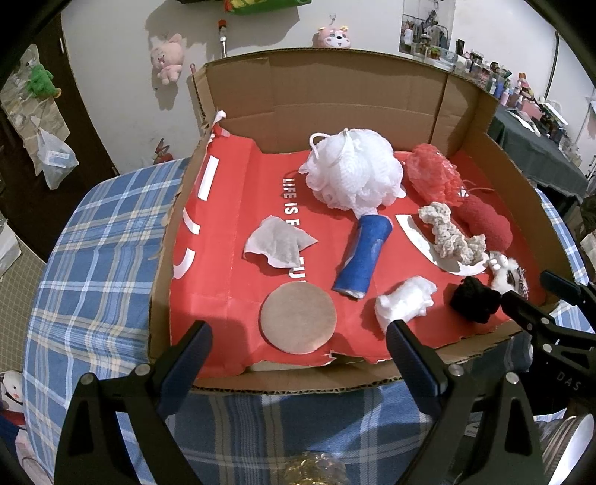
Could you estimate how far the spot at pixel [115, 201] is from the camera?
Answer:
Maybe 10.1 in.
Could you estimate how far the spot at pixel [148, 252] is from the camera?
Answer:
Maybe 8.0 in.
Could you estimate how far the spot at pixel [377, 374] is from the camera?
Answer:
Maybe 4.6 in.
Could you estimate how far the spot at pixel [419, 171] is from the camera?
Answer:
Maybe 8.3 in.
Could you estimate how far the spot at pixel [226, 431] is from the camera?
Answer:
Maybe 4.7 in.
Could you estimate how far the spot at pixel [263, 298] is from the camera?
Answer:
Maybe 6.8 in.
